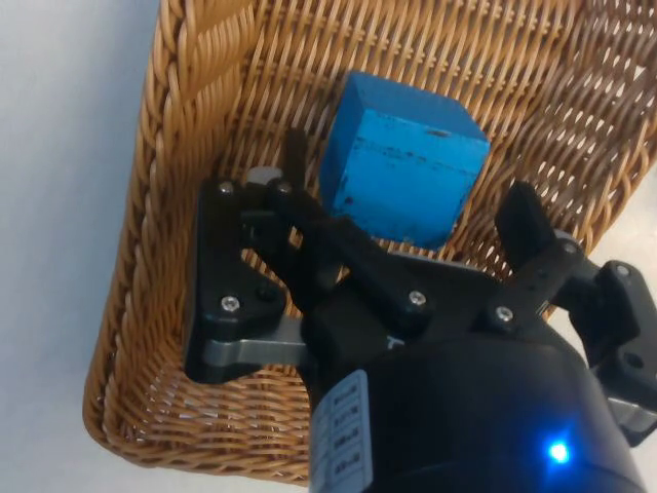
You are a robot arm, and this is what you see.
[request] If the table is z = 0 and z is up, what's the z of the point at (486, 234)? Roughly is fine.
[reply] approximately 1 inch
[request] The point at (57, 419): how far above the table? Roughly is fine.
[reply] approximately 0 inches
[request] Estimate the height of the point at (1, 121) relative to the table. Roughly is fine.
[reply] approximately 0 inches
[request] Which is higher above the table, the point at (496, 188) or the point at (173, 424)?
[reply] the point at (173, 424)
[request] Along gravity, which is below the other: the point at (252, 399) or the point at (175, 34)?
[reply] the point at (252, 399)
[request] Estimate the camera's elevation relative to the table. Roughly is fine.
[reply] approximately 11 inches
